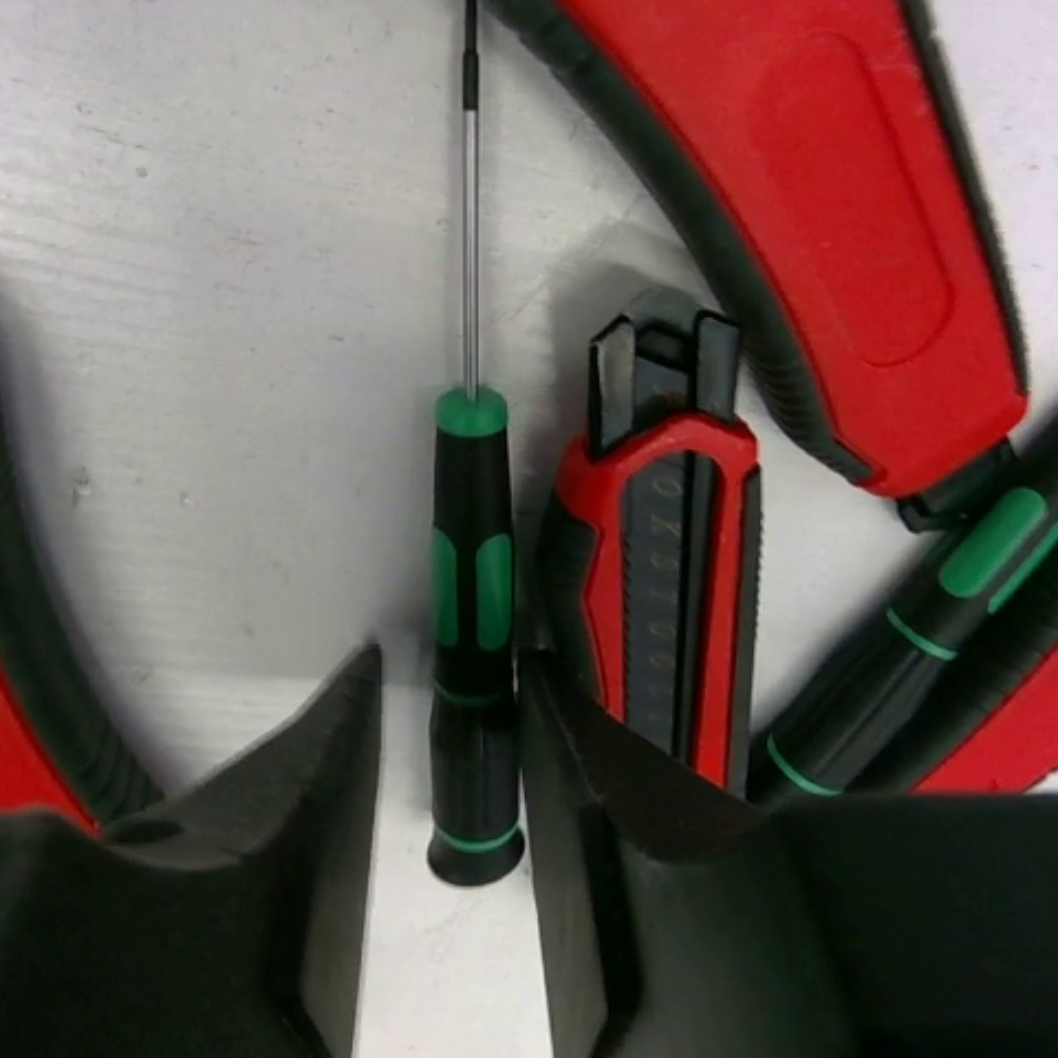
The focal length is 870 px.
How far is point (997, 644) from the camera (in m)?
0.151
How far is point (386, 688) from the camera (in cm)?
15.4
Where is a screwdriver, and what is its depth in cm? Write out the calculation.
Pixel: (869, 688)
Edge pixels: (937, 545), (1001, 602)
Size in pixels = sqrt((1001 - 937)^2 + (602 - 545)^2) = 86 px
Physical size: about 1.4 cm
Depth = focal length * physical size / size in pixels = 870 * 1.4 / 86 = 14.2 cm
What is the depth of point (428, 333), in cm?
11.6
